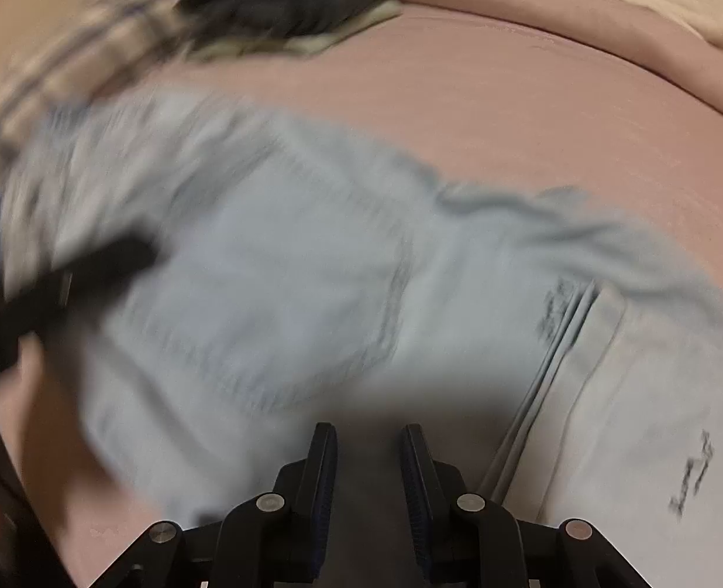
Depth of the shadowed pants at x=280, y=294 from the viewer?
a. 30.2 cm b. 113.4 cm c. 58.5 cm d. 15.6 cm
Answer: d
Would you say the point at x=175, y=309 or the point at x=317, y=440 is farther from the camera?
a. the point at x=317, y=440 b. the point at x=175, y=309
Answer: b
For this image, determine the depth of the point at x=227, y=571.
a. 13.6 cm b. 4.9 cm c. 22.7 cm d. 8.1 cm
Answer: b
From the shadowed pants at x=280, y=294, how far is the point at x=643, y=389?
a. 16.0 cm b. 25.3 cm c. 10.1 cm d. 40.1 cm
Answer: a
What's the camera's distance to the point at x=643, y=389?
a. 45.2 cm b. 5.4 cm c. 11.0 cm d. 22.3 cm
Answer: c
